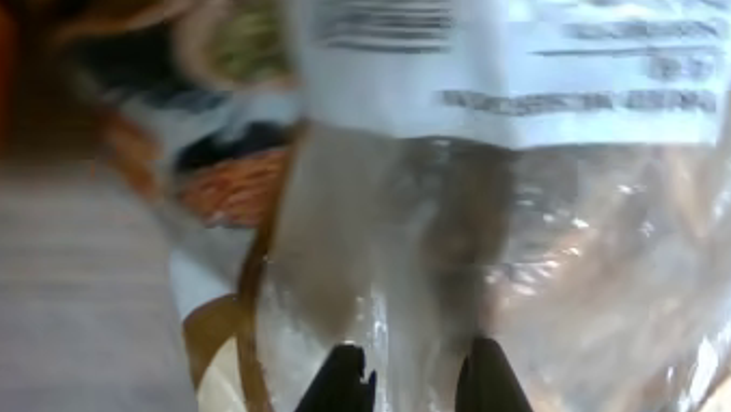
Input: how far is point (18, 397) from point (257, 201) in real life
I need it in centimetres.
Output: 5.0
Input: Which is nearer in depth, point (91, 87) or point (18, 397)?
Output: point (91, 87)
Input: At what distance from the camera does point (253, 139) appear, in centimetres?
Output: 9.4
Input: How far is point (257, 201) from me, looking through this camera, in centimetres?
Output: 9.9
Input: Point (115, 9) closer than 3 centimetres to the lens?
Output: No.
